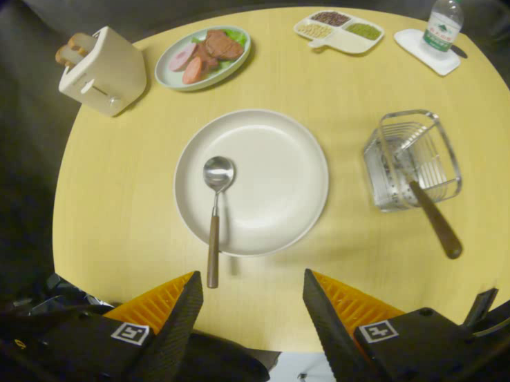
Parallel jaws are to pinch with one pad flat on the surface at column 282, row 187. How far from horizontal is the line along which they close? 87°.
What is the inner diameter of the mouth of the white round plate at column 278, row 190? 20.0 cm.
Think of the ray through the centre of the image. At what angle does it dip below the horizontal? 72°.
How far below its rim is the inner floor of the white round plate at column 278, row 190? 2.3 cm.
